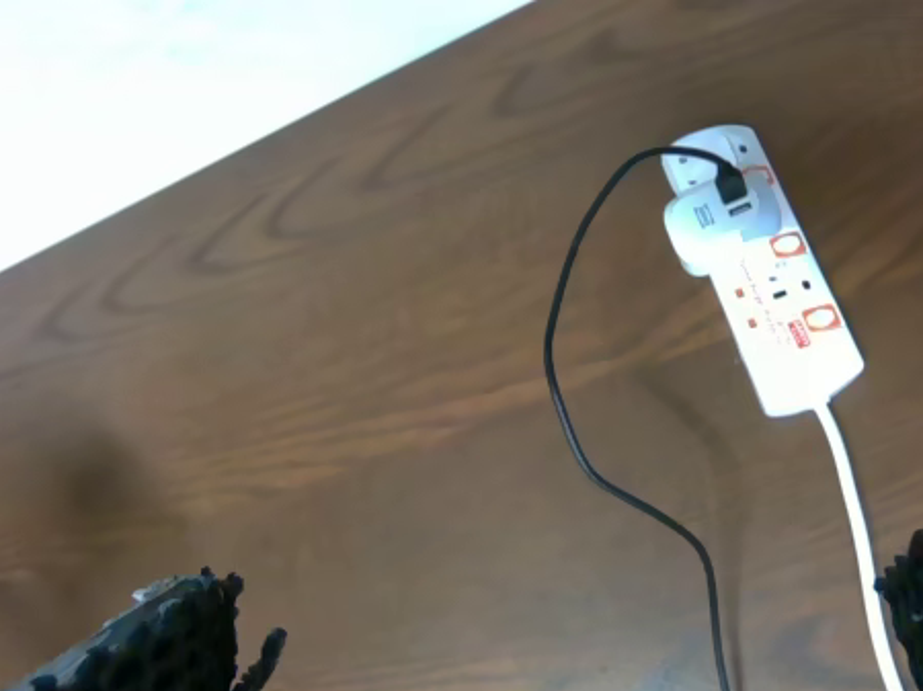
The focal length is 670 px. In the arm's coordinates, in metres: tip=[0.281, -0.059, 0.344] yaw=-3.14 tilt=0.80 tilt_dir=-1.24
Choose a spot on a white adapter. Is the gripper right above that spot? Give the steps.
White adapter: pixel (739, 238)
Where the gripper would land: (719, 589)
Error right in the picture: about 0.030 m
Error up in the picture: about 0.206 m
Picture right, in the arm's axes = (cos(yaw), sin(yaw)) = (cos(-3.14), sin(-3.14)) = (-1.000, -0.002)
Picture up, in the arm's axes = (-sin(yaw), cos(yaw)) = (0.002, -1.000)
Move = error right * picture right + error up * picture up = 0.030 * (-1.000, -0.002) + 0.206 * (0.002, -1.000) = (-0.030, -0.206) m
Goal = tip + move = (0.281, -0.059) + (-0.030, -0.206) = (0.251, -0.265) m
Distance to move = sqrt((-0.030)^2 + (-0.206)^2) = 0.208 m
Lined up (within 0.02 m)? 0.208 >= 0.02, so no
